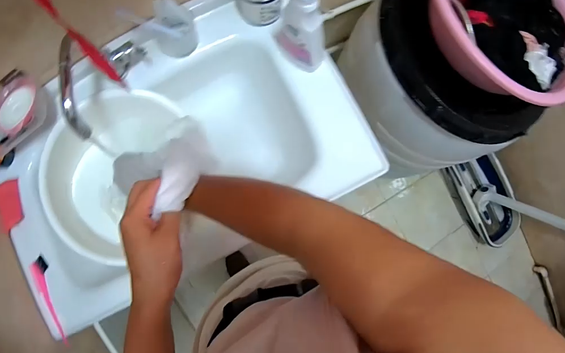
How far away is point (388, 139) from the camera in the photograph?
34.16 inches

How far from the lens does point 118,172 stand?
20.68 inches

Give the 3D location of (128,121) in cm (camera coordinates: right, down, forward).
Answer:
(-32.1, -11.1, 66.6)

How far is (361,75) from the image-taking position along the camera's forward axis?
0.879 m

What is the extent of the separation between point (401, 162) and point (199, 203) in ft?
2.108

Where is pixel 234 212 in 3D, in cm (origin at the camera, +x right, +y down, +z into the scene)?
(-5.3, 3.9, 37.8)

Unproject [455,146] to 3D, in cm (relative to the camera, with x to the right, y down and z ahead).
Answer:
(43.6, -7.6, 80.4)

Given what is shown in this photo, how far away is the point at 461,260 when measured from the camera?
52.35 inches

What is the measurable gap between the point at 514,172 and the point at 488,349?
146.3 cm

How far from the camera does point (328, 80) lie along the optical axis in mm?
665

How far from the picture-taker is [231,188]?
0.381 meters

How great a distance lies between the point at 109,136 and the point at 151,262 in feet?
1.586

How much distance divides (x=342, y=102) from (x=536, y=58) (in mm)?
423

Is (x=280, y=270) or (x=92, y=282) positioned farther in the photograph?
(x=92, y=282)

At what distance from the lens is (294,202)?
34.1 cm

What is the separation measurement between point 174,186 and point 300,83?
1.332ft

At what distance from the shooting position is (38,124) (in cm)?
55.4

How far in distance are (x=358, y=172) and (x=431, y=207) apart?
3.558 feet

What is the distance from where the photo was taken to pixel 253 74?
2.448ft
